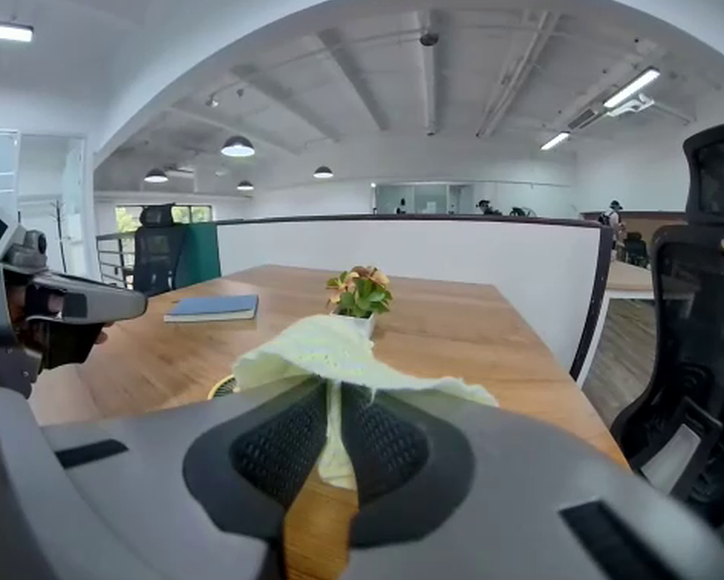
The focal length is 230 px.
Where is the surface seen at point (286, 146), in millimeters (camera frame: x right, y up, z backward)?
(-1787, 3502, -4789)

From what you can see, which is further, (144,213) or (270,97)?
(270,97)

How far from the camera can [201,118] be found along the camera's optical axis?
2.81 m

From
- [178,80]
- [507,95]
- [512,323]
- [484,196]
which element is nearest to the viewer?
[512,323]

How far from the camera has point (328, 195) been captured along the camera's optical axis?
5.62m

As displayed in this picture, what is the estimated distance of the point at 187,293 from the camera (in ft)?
2.02

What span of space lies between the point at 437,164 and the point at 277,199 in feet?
14.13

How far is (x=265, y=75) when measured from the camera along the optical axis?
253.9 centimetres

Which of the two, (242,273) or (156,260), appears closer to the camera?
(242,273)

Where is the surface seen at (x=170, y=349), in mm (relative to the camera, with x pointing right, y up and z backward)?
(-335, -117, -332)

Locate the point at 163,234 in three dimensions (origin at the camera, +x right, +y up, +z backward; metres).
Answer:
(-1.346, 0.342, -1.209)

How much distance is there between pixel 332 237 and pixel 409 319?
21.74 inches

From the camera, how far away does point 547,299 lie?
2.560 ft

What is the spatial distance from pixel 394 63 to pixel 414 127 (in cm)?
227.9

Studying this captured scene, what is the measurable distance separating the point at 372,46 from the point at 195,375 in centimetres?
411.4

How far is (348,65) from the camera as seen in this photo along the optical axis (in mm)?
2653

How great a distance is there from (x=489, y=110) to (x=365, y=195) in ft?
11.18

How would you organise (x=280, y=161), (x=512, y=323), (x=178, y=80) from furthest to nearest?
(x=280, y=161), (x=178, y=80), (x=512, y=323)

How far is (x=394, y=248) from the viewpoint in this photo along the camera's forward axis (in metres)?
0.89

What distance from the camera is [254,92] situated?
9.096 feet

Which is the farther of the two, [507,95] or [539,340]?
[507,95]

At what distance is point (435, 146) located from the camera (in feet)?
15.83

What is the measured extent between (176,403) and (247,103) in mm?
4781
